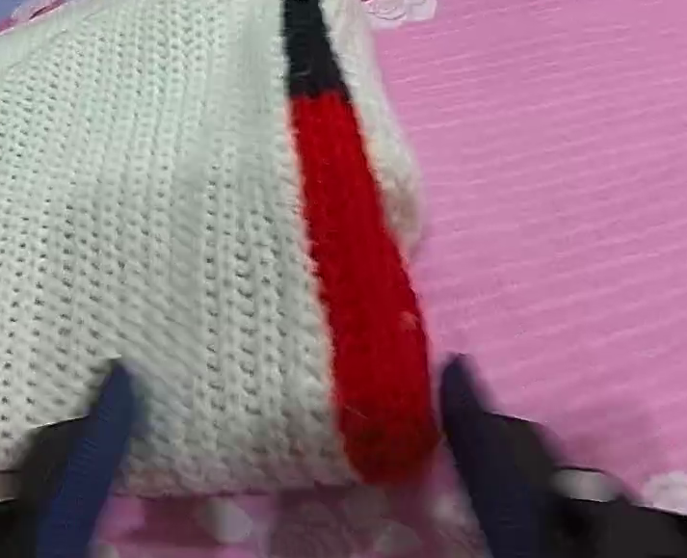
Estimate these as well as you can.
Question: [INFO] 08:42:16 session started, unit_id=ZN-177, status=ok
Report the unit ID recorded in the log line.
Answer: ZN-177

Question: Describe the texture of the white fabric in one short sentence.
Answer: It has a chunky knit with rows of V-shaped stitches.

Question: What depth would a depth sensor at the camera report for the spot at (305, 335)? In mm, please. Number only.
Answer: 113

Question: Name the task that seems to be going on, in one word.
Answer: Folding

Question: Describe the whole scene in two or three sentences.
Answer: A white knitted item with a red and black stripe lies folded on a pink surface. Two dark, blurry gripper fingers reach in from the bottom corners of the view. Pale floral shapes show on the pink material along the bottom edge.

